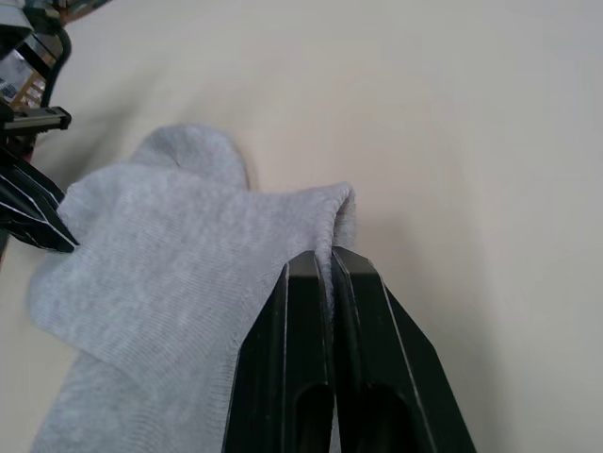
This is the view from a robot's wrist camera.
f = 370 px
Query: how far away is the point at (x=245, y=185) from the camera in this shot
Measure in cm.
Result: Approx. 16.9 cm
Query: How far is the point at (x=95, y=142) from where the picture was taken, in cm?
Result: Approx. 28.4 cm
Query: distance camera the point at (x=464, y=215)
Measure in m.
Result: Approx. 0.128 m
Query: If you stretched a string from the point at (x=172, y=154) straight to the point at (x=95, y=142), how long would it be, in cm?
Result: Approx. 13.7 cm
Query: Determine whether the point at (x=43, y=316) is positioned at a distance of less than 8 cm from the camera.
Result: No
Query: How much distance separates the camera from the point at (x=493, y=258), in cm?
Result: Approx. 11.6 cm
